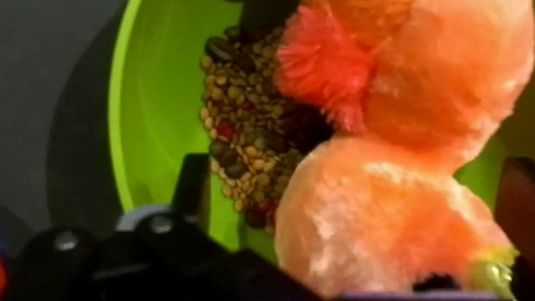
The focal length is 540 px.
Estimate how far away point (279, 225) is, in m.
0.21
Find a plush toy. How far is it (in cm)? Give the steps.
Pixel: (405, 55)
Edges: (277, 75), (529, 77)
Apparent span = sqrt((529 - 277)**2 + (77 - 75)**2) = 252 px
Real span ~ 8.3 cm
Depth = focal length * real span / apparent span = 540 * 8.3 / 252 = 17.8 cm
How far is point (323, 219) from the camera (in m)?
0.18
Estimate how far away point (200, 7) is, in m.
0.22
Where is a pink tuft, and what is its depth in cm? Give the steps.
Pixel: (327, 67)
Edges: (284, 38), (366, 89)
Apparent span = sqrt((366 - 284)**2 + (89 - 38)**2) = 97 px
Real span ~ 3.5 cm
Depth = focal length * real span / apparent span = 540 * 3.5 / 97 = 19.5 cm
